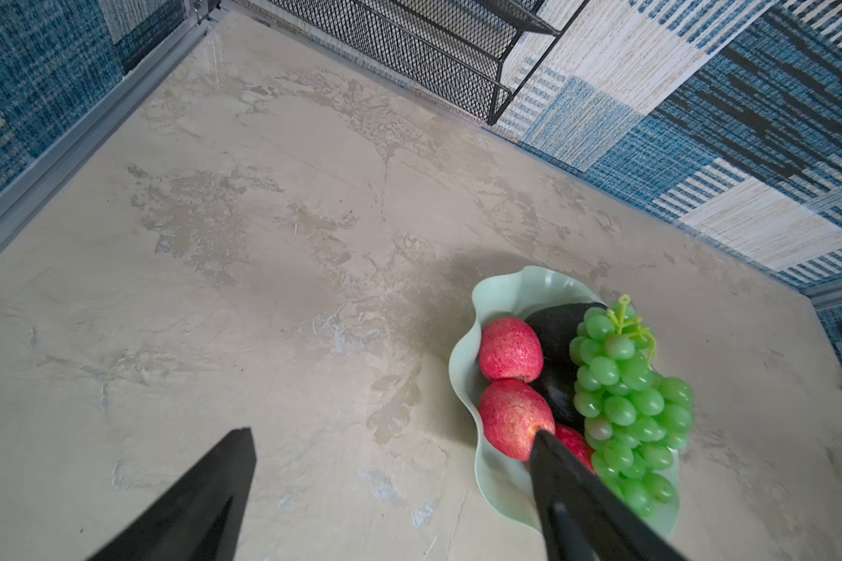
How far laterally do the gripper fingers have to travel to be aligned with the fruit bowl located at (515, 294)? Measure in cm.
Right by 12.2 cm.

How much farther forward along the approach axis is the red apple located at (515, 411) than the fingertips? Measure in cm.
~12.7 cm.

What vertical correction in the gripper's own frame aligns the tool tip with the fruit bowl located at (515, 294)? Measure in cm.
Down by 7.6 cm.

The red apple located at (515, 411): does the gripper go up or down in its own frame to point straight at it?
Down.

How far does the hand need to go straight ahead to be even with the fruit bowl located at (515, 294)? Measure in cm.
~20.3 cm.

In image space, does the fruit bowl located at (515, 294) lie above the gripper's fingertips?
Yes.

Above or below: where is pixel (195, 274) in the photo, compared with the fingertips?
Above.

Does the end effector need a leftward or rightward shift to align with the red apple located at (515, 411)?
Right.

